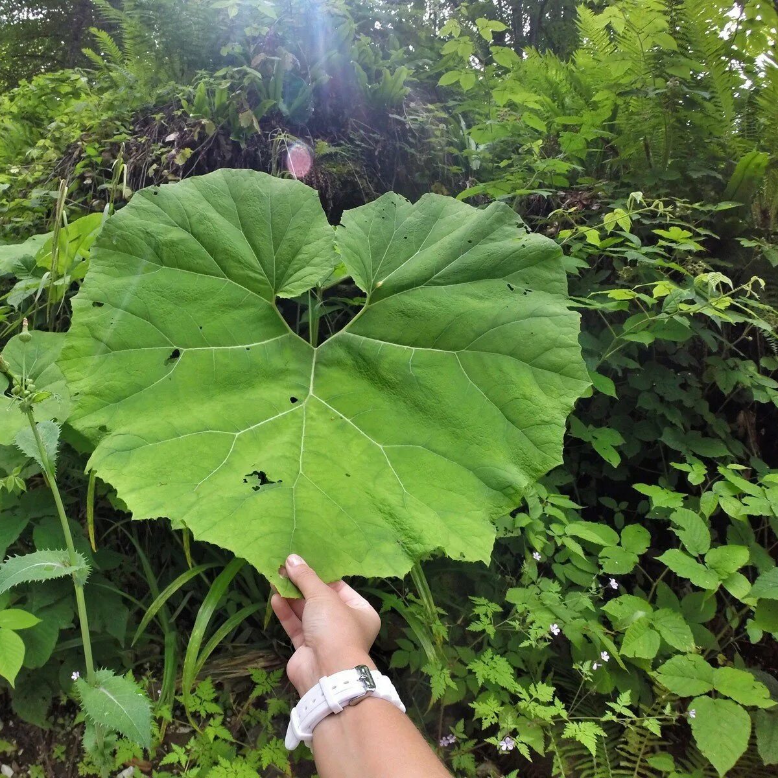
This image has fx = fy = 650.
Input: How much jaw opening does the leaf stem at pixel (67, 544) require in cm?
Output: Approx. 0.9 cm.
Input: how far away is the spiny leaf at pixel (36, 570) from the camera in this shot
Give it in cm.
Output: Approx. 66.8 cm.
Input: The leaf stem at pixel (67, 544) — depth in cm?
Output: Approx. 69.4 cm.
